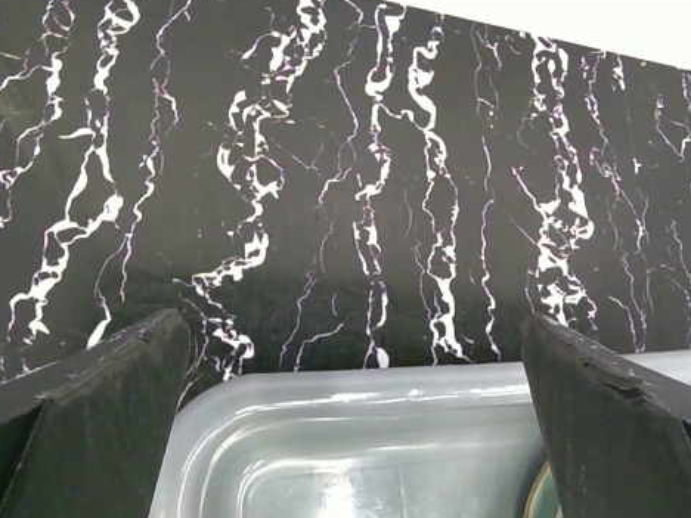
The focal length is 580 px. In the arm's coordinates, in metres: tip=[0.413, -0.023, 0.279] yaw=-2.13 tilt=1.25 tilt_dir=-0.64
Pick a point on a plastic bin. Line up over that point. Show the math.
Plastic bin: pixel (378, 396)
Going straight down, the gripper lands at: (295, 390)
Offset right in the picture: about 0.039 m
Offset up in the picture: about 0.000 m
Picture right, in the arm's axes = (cos(yaw), sin(yaw)) = (cos(-2.13), sin(-2.13)) = (-0.531, -0.848)
Picture up, in the arm's axes = (-sin(yaw), cos(yaw)) = (0.848, -0.531)
Move = offset right * picture right + offset up * picture up = 0.039 * (-0.531, -0.848) + 0.000 * (0.848, -0.531) = (-0.021, -0.033) m
New position = tip + move = (0.413, -0.023) + (-0.021, -0.033) = (0.392, -0.056) m
Distance to move = sqrt((-0.021)^2 + (-0.033)^2) = 0.039 m
Lined up before moving (within 0.02 m)? 0.039 >= 0.02, so no
